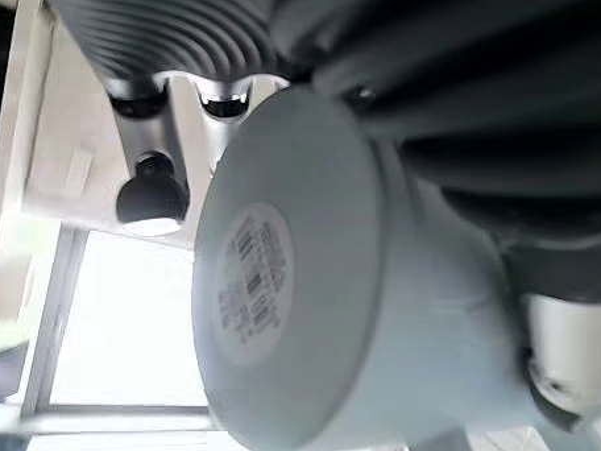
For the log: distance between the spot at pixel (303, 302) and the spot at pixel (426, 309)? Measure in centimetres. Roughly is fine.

About 2 centimeters.

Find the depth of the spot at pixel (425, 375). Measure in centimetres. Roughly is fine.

About 7 centimeters.

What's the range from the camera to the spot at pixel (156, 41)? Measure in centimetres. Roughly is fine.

About 9 centimeters.

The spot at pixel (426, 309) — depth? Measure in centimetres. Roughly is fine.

About 7 centimeters.

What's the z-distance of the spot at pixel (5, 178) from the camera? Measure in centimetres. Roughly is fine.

About 106 centimeters.

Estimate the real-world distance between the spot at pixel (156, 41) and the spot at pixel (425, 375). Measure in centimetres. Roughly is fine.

About 8 centimeters.

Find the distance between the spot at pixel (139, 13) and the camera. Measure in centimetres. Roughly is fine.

About 8 centimeters.

